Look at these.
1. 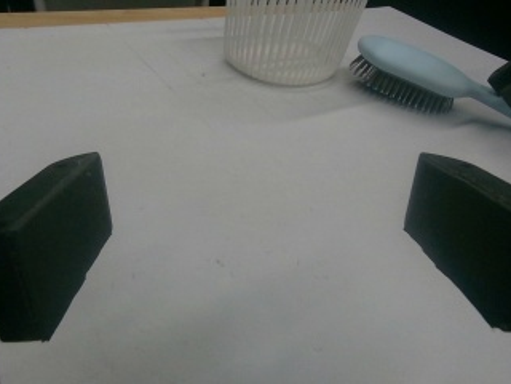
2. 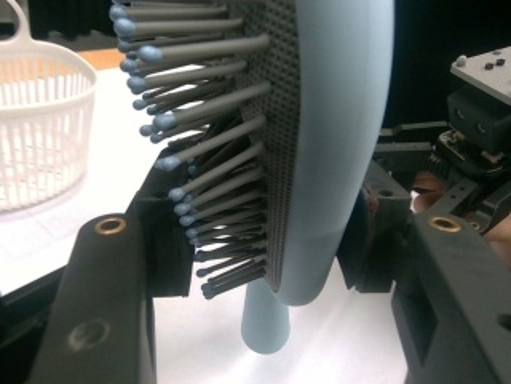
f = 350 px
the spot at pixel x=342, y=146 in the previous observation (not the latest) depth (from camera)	0.282 m
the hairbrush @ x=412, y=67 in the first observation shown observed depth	0.341 m
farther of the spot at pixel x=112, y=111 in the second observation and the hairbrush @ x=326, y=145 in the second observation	the spot at pixel x=112, y=111 in the second observation
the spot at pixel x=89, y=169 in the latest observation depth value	0.329 m
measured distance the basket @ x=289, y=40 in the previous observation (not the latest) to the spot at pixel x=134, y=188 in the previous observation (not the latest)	0.192 m
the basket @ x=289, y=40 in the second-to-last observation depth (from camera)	0.302 m
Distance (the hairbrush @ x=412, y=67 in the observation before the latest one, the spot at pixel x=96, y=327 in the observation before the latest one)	0.344 m
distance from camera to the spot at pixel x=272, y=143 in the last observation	0.076 m
